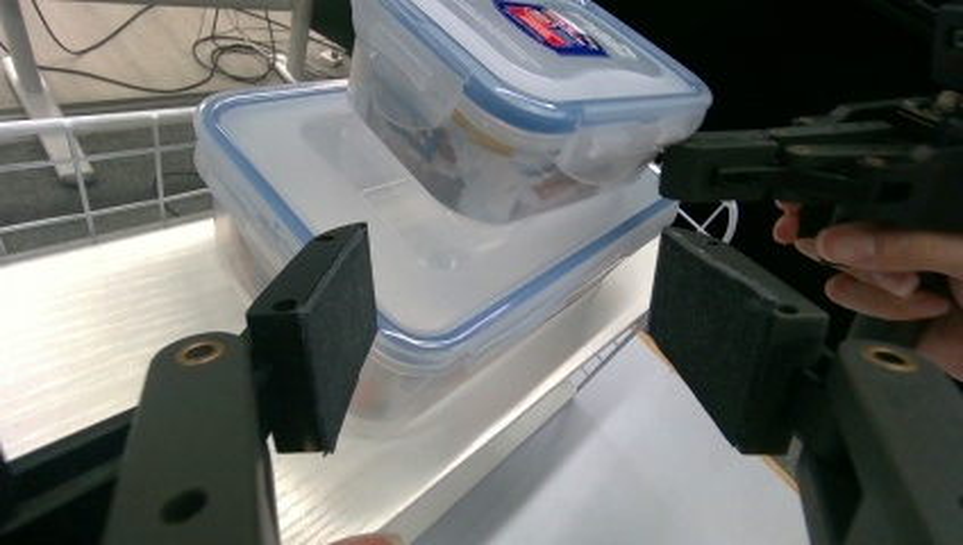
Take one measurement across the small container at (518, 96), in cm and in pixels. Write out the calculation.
Physical span ≈ 12.9 cm
Opposite edges: (357, 111), (705, 111)
Apparent span = 705 − 357 = 348 px
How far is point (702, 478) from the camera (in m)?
0.478
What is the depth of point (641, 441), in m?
0.478
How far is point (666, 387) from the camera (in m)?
0.541
